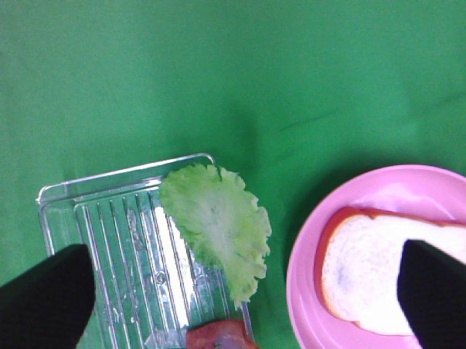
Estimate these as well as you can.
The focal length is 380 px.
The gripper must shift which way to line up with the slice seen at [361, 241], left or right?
To grasp the slice seen at [361, 241], the jaws have to slide right.
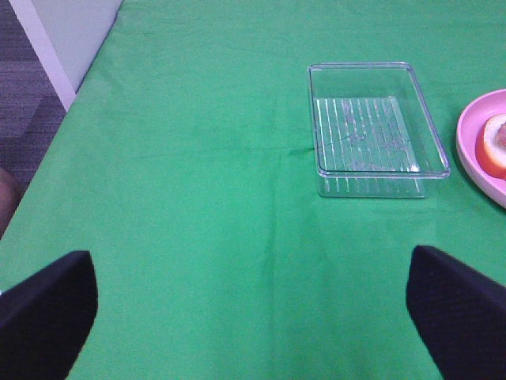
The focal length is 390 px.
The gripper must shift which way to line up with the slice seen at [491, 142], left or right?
To grasp the slice seen at [491, 142], the jaws have to slide right.
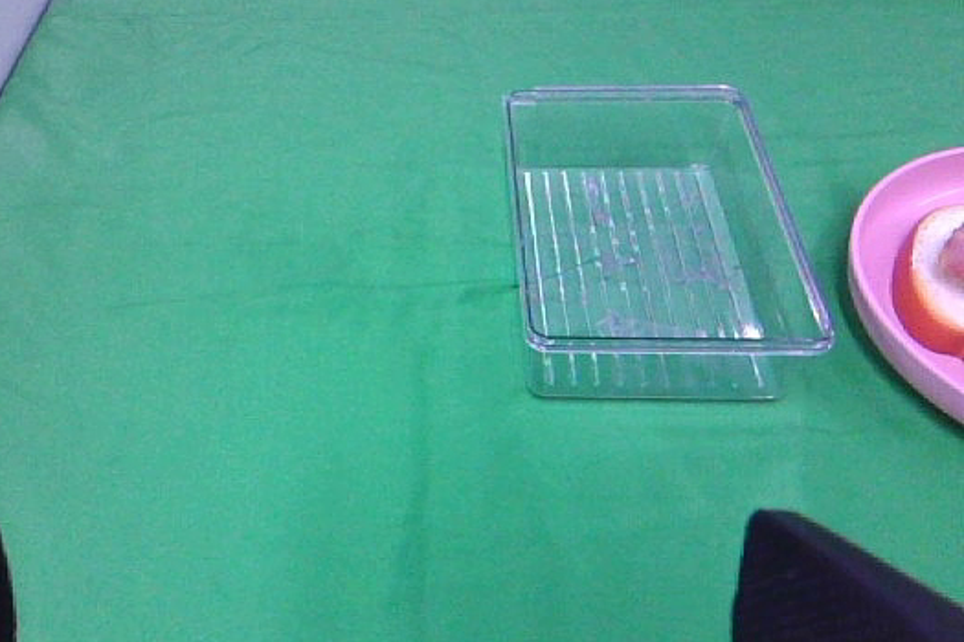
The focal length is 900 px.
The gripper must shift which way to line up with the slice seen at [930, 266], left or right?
To grasp the slice seen at [930, 266], the jaws have to slide right.
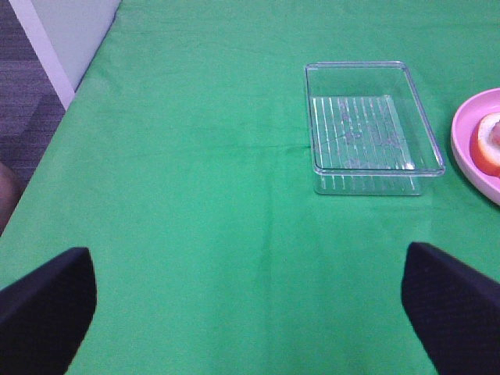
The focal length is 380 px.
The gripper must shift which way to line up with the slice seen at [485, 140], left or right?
To grasp the slice seen at [485, 140], the jaws have to slide right.
